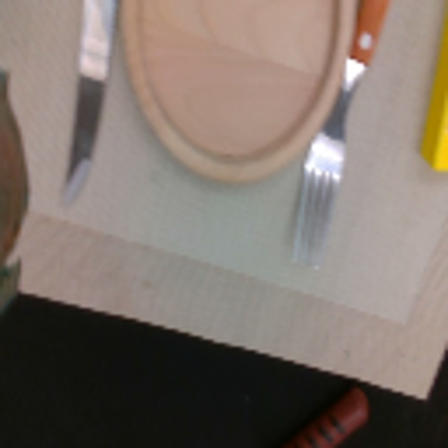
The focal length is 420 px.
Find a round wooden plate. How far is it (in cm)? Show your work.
Position in the image: (236, 92)
Edge pixels: (138, 91), (334, 91)
Span in pixels = 334 − 138 = 196 px
Physical span ≈ 12.0 cm
Distance = focal length × physical span / span in pixels = 420 × 12.0 / 196 = 25.7 cm
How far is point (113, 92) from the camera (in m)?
0.278
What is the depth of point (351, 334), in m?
0.320
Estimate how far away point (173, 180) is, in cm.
28.9
